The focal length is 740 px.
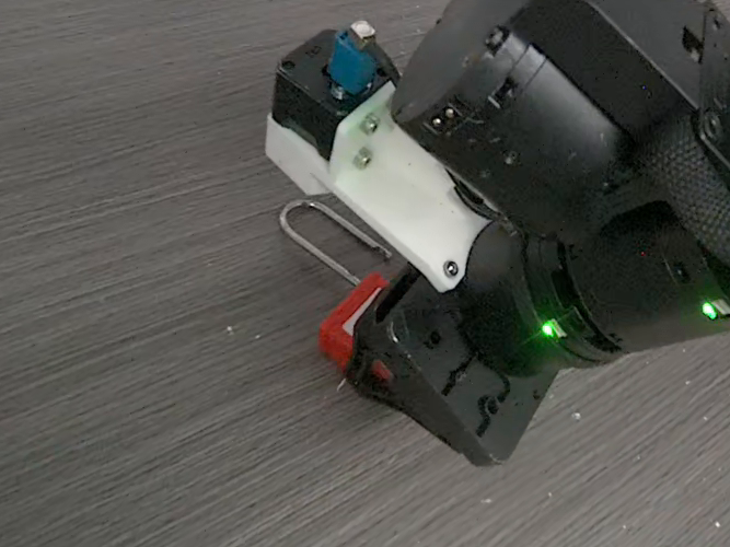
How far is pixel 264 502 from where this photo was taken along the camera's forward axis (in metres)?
0.331

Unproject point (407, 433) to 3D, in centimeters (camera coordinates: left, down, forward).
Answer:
(-2.4, 6.8, 34.9)

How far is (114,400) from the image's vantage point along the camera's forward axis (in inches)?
13.74

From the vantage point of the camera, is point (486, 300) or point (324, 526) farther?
point (324, 526)

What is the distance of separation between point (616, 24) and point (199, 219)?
28.7 cm

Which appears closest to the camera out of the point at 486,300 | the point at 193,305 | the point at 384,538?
the point at 486,300

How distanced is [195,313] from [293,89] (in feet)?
0.464

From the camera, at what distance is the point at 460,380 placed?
25.7 cm

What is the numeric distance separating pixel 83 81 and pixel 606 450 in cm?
32.9

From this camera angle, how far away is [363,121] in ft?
0.855

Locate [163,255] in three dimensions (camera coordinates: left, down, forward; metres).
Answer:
(0.090, -0.010, 0.384)

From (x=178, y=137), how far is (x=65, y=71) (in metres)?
0.069

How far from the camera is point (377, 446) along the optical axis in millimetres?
345

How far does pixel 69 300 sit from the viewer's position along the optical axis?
1.215ft

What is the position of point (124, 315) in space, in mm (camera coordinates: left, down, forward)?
(102, 16, 368)

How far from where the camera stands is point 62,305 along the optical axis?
0.368m

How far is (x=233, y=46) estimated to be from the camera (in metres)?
0.457

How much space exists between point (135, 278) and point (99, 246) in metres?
0.024

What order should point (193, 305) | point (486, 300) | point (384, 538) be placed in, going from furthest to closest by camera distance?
point (193, 305) > point (384, 538) > point (486, 300)

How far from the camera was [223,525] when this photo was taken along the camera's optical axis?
32.6 cm

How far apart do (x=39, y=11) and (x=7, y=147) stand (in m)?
0.090

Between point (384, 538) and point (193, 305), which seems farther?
point (193, 305)
